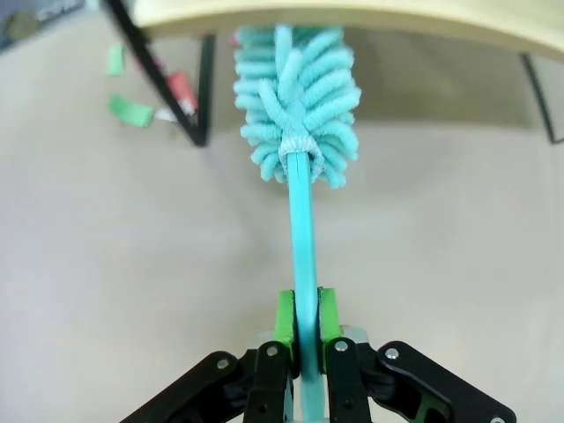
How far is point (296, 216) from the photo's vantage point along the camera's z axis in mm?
134

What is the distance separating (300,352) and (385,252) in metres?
0.161

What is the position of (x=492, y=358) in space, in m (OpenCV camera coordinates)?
(0.204, 0.140, 0.250)

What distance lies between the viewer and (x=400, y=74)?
0.942ft

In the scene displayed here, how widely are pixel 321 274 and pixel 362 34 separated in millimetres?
247

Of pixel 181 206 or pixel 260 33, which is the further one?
pixel 181 206

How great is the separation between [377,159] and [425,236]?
0.265 ft

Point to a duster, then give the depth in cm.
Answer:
(299, 100), 13.4 cm

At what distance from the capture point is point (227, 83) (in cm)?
28.2

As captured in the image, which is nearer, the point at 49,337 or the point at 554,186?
the point at 49,337

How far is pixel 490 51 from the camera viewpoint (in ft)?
0.976

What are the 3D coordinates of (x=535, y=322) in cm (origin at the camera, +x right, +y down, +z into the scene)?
(26.6, 11.2, 25.4)

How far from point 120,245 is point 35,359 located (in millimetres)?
173

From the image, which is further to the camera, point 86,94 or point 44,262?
point 86,94

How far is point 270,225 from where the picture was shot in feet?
0.865

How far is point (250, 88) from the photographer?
0.457 feet

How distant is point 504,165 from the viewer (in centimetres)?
27.6

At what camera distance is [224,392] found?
0.094m

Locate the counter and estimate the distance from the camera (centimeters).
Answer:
(423, 229), 26.6 centimeters
